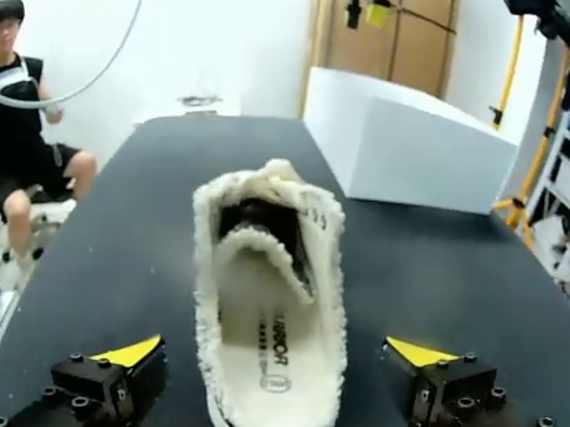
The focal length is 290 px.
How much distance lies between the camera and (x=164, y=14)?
1.116m

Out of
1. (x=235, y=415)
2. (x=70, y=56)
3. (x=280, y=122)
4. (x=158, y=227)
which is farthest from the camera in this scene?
(x=70, y=56)

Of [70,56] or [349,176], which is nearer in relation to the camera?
[349,176]

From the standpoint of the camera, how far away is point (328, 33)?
1.190 meters

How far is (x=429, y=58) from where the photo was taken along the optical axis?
128.8 centimetres

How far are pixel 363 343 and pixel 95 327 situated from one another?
8.12 inches

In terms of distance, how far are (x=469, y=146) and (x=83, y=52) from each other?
1759mm

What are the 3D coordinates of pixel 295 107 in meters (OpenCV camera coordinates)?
(0.060, -0.560, 1.471)

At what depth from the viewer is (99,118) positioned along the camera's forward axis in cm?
135.1

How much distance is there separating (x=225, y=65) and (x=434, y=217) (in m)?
1.305

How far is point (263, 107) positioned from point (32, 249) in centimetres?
147.0

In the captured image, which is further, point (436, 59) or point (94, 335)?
point (436, 59)

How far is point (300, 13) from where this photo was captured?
1207 mm

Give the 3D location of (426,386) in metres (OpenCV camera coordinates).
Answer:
(0.040, 0.046, 0.063)

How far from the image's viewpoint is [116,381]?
2.50 inches

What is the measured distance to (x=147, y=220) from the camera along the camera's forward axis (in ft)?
0.964

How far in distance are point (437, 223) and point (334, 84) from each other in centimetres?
27.7

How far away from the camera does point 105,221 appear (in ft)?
0.927

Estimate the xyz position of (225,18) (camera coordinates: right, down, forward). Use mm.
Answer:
(-277, -973, 1184)

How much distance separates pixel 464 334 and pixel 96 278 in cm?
33.8

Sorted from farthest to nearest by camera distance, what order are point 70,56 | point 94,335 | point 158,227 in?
point 70,56 > point 158,227 > point 94,335

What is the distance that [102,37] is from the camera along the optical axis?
1117mm

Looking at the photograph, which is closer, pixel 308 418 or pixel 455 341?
pixel 308 418
